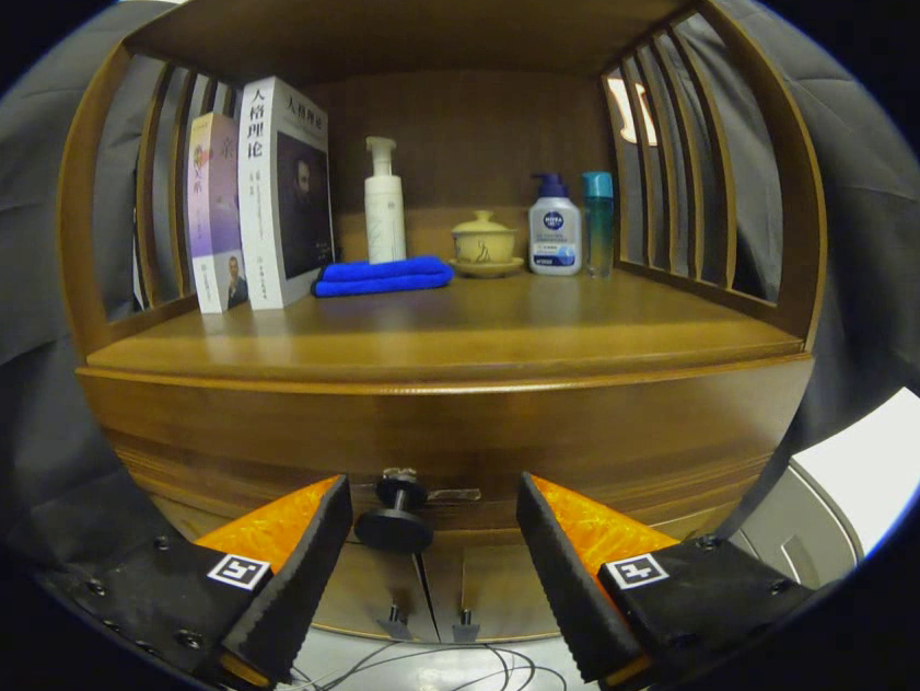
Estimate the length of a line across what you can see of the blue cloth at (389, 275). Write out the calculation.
Real size ≈ 13.1 cm
Edges: (316, 282), (452, 270)
Size in the image = √((452 − 316)² + (282 − 270)²) = 137 px
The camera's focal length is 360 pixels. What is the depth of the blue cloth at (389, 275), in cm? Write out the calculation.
Distance from the camera = focal length × real size ÷ size in the image = 360 × 13.1 ÷ 137 = 34.4 cm
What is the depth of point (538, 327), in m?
0.206
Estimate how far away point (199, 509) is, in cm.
19.5
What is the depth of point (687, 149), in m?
0.233
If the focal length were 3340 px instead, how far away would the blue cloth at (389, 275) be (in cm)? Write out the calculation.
Distance from the camera = focal length × real size ÷ size in the image = 3340 × 13.1 ÷ 137 = 319.4 cm
